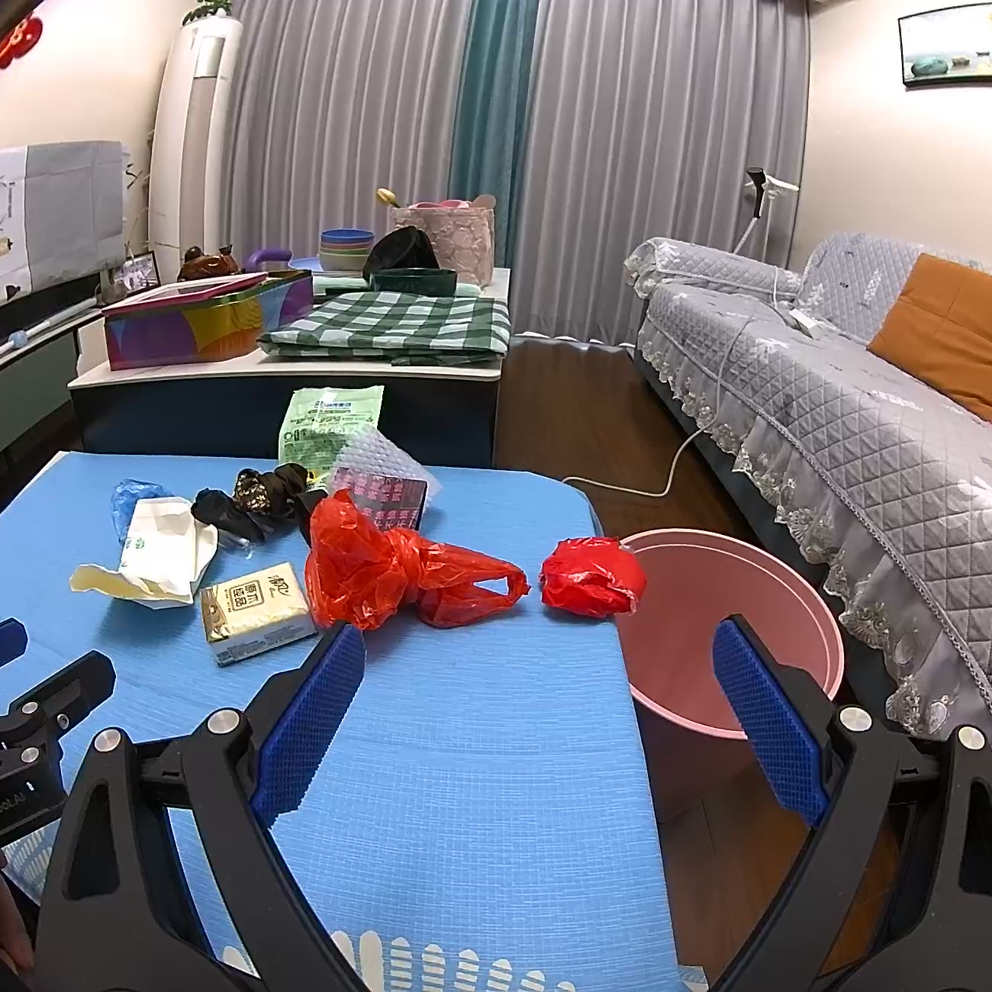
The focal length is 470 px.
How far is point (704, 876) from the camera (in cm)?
37.4
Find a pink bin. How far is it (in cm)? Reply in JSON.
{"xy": [678, 623], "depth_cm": 51.1}
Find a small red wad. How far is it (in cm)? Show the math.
Pixel: (591, 576)
Endpoints: (541, 567), (645, 586)
Apparent size = √((645 - 541)² + (586 - 567)²) = 106 px
Real size ≈ 7.5 cm
Distance = focal length · real size / apparent size = 470 · 7.5 / 106 = 33.3 cm
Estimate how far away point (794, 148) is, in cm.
161.0
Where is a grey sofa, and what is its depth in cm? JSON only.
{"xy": [919, 458], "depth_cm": 45.0}
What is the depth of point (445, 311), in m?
0.58
